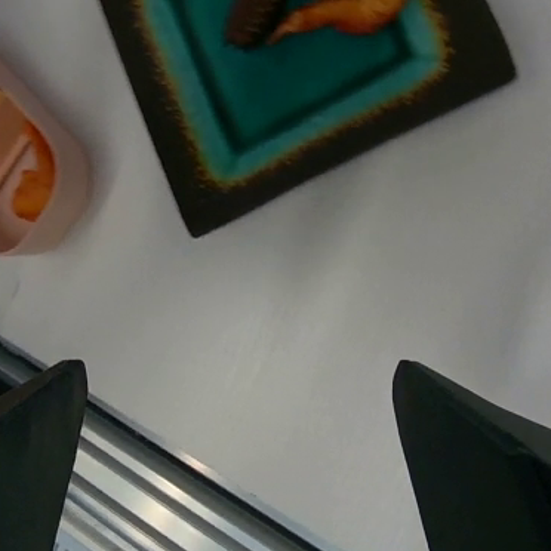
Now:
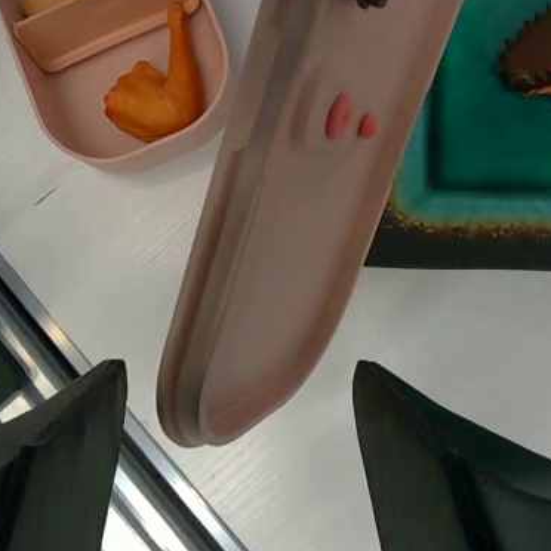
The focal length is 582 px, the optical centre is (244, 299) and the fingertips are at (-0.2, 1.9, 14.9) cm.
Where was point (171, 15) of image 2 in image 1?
[28, 131]
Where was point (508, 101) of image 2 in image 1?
[260, 56]
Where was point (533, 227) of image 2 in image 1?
[315, 140]
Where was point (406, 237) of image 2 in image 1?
[228, 198]
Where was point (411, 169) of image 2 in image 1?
[212, 147]
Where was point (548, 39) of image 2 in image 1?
out of view
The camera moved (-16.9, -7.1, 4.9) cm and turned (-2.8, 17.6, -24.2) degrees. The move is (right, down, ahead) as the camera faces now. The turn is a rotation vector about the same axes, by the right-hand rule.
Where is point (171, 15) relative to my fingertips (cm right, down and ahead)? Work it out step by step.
Same point in image 1: (28, 131)
Lens distortion: small
With the camera's turn undone = (28, 131) rotated by (2.8, -17.6, 24.2) degrees = (-91, -59)
Shift in x = -91 - 171 = -262 px
Pixels from centre = -91 - 244 = -335 px
Depth = (focal length * move right - pixels from centre * move ahead) / shift = (582 * (-16.9) - (-335) * 4.9) / (-262) = (-9835.8 - (-1641.5)) / (-262) = -8194.3 / (-262) = 31.3 cm
Right of the camera = (x - centre x) * depth / focal length = (171 - 244) * 31.3 / 582 = -3.9 cm
Down from the camera = (y - centre y) * depth / focal length = (15 - 299) * 31.3 / 582 = -15.3 cm
From the fingertips = (right, down, depth) - fingertips = (-3.9, -15.3, 31.3) - (-0.2, 1.9, 14.9) = (-3.7, -17.2, 16.4) cm
Between the fingers? no
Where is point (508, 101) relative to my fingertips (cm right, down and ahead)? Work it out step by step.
Same point in image 1: (260, 56)
Lens distortion: small
With the camera's turn undone = (260, 56) rotated by (2.8, -17.6, 24.2) degrees = (191, 11)
Shift in x = 191 - 508 = -317 px
Pixels from centre = 191 - 244 = -53 px
Depth = (focal length * move right - pixels from centre * move ahead) / shift = (582 * (-16.9) - (-53) * 4.9) / (-317) = (-9835.8 - (-259.7)) / (-317) = -9576.1 / (-317) = 30.2 cm
Right of the camera: about 13.9 cm
Down from the camera: about -10.4 cm
From the fingertips = (right, down, depth) - fingertips = (13.9, -10.4, 30.2) - (-0.2, 1.9, 14.9) = (14.1, -12.3, 15.3) cm
Between the fingers? no
